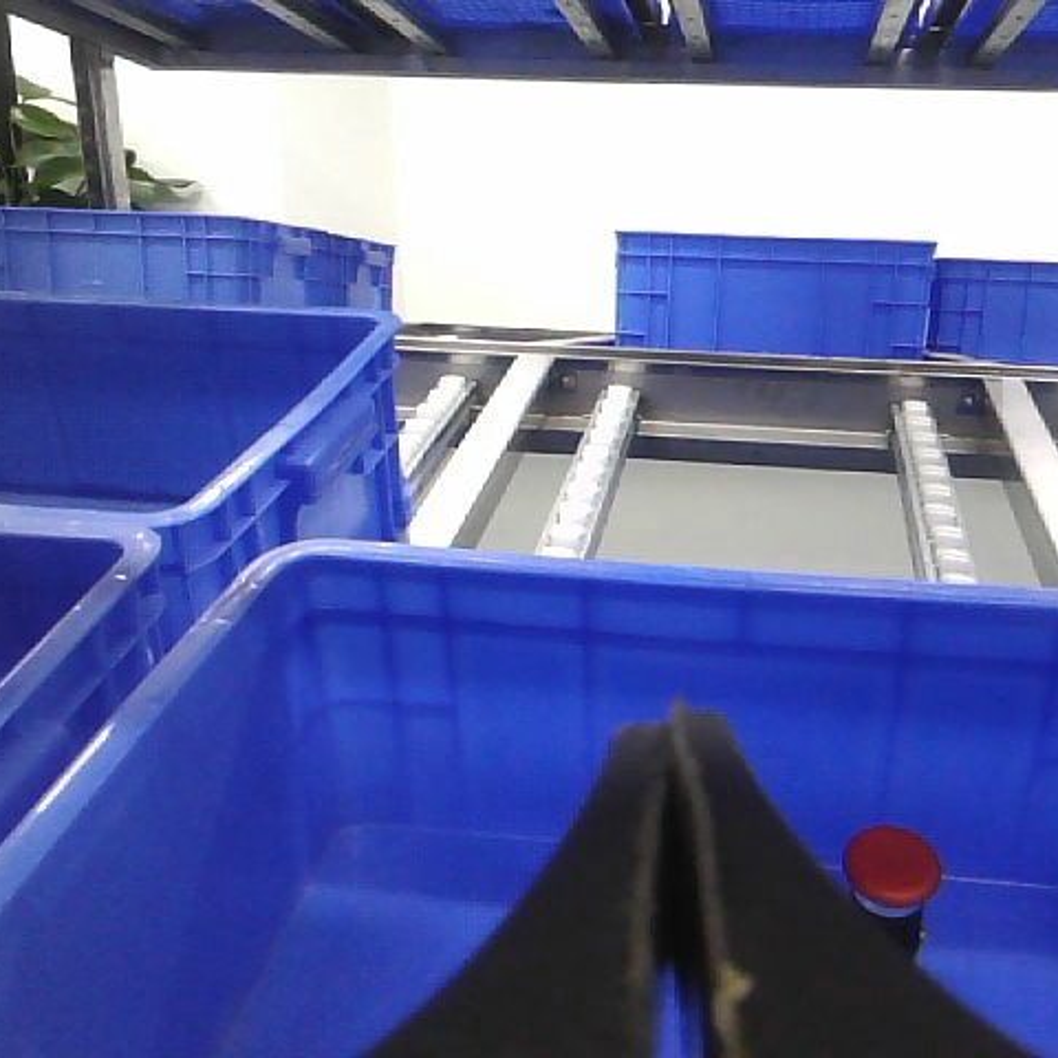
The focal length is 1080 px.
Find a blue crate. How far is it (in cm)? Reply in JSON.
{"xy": [693, 292], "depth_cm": 149.7}
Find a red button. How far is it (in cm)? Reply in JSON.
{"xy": [889, 860], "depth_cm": 44.2}
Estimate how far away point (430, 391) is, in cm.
115.3
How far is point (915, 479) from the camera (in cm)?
96.9
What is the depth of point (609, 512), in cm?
97.1
